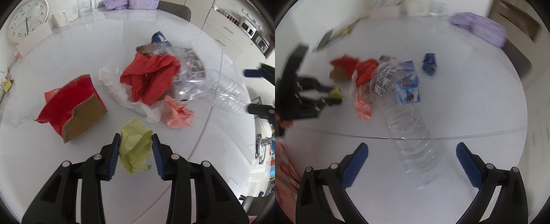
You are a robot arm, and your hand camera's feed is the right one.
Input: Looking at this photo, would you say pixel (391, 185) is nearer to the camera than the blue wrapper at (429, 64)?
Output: yep
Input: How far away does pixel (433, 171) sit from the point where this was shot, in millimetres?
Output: 166 mm
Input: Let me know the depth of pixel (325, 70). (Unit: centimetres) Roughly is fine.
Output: 27 cm
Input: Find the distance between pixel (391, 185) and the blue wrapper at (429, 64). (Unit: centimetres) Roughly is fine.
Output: 27 cm
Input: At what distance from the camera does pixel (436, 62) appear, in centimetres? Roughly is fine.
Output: 27 cm
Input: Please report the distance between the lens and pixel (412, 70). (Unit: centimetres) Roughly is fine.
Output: 20 cm
